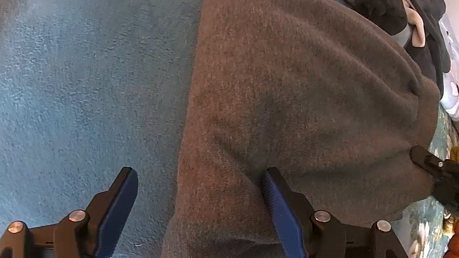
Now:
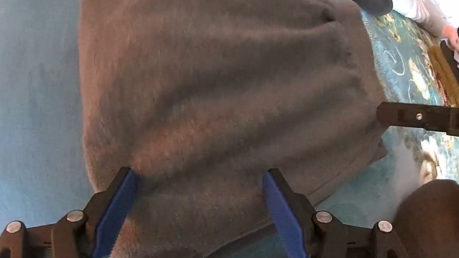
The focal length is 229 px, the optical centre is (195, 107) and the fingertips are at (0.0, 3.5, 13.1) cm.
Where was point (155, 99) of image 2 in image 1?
[282, 86]
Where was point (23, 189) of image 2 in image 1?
[83, 119]
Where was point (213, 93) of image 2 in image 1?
[323, 106]
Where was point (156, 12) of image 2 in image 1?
[293, 13]
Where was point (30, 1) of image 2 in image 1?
out of view
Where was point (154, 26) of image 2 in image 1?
[292, 24]
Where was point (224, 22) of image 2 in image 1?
[344, 52]
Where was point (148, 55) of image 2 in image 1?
[283, 46]
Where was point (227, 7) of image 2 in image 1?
[347, 41]
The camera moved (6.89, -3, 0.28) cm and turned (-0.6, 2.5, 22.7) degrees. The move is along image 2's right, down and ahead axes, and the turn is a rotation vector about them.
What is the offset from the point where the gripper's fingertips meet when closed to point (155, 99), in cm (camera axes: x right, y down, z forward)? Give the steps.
Same point in image 1: (282, 86)
Lens distortion: too large to triangulate
Depth by eye ≈ 11.8 cm
Right of the camera = (x - centre x) * depth / focal length = (155 - 195) * 11.8 / 229 = -2.1 cm
Down from the camera = (y - centre y) * depth / focal length = (99 - 107) * 11.8 / 229 = -0.4 cm
From the fingertips = (right, down, depth) - fingertips = (-2.1, -0.4, 11.8) - (0.0, 3.5, 13.1) = (-2.1, -3.9, -1.3) cm
Between the fingers? no
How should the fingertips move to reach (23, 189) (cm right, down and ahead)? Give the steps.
Same point in image 1: (83, 119)
Lens distortion: too large to triangulate
Depth by eye ≈ 14.4 cm
Right of the camera ≈ -14.6 cm
Down from the camera ≈ 6.9 cm
From the fingertips = (right, down, depth) - fingertips = (-14.6, 6.9, 14.4) - (0.0, 3.5, 13.1) = (-14.6, 3.4, 1.3) cm
Between the fingers? no
